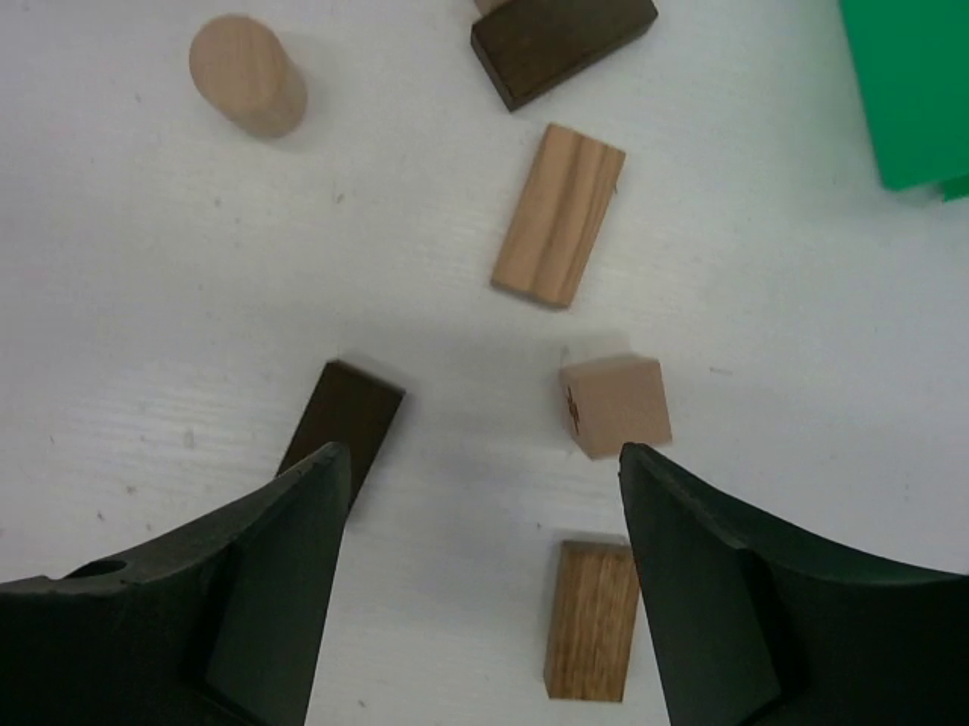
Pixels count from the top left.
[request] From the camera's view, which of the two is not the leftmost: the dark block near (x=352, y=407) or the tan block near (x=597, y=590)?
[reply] The tan block
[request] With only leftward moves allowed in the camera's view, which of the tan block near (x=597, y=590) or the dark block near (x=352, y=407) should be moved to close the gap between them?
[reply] The tan block
